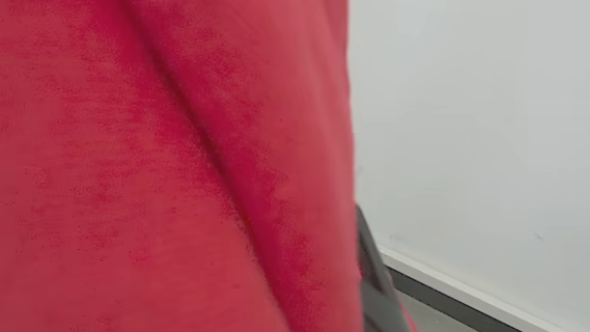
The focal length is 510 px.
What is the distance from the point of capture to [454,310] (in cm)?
78.1

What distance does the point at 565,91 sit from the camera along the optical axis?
1.830 feet

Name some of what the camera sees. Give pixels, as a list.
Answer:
- red cloth (82,163)

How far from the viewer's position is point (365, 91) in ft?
2.49

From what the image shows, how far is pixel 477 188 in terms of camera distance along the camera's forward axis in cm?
68.5

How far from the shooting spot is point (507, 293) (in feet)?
2.34

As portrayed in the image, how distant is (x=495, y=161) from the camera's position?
65.2 centimetres

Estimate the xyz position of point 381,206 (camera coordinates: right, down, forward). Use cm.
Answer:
(14.0, 6.7, 82.5)

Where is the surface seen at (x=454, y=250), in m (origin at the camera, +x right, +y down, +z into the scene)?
(0.242, 0.129, 0.755)

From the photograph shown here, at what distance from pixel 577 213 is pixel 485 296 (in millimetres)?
207

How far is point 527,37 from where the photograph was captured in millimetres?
567

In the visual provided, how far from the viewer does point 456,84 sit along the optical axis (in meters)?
0.65
